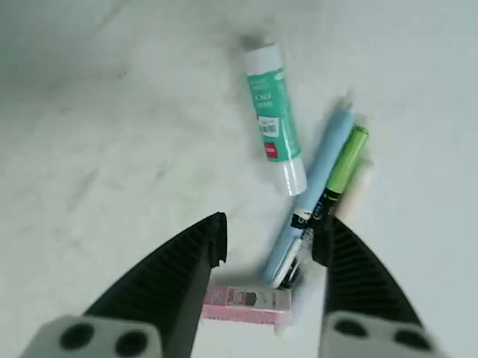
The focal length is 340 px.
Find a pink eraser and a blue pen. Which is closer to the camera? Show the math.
Pink eraser: pixel (263, 306), depth ≈ 22.1 cm
Blue pen: pixel (337, 130), depth ≈ 19.7 cm
Depths: 19.7 < 22.1
Closer: blue pen
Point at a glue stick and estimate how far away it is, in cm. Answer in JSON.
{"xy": [266, 80], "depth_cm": 17.2}
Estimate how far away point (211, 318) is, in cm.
24.0
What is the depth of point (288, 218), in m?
0.220
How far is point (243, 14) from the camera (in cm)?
17.8
